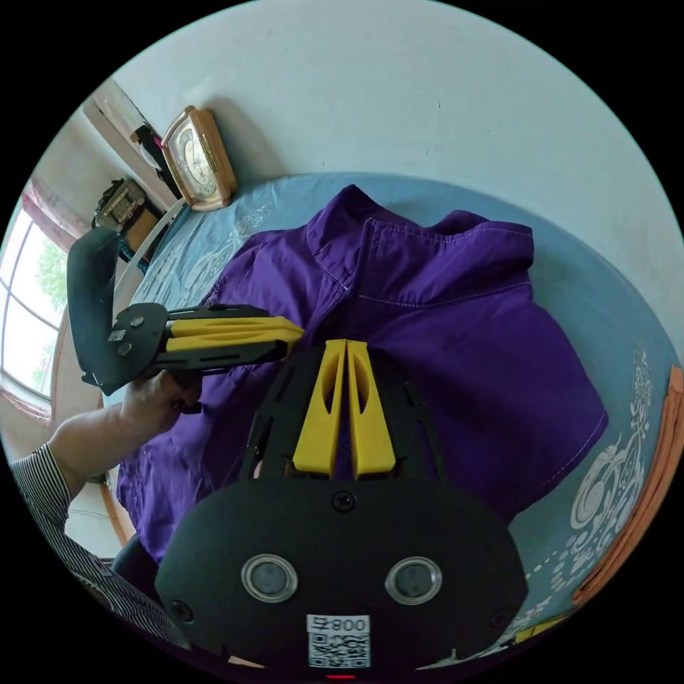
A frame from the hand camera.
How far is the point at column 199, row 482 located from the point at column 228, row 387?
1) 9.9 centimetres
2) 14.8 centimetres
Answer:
2
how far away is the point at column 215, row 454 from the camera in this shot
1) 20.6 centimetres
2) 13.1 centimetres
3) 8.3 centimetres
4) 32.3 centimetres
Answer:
1
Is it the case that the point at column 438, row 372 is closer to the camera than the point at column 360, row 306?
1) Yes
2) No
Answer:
1
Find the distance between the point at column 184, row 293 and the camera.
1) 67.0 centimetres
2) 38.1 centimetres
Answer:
2
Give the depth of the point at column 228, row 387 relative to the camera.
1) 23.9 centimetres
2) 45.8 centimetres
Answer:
1
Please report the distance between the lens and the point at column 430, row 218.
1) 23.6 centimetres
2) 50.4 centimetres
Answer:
1
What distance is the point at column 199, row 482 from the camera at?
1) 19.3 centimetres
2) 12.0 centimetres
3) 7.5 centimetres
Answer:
1
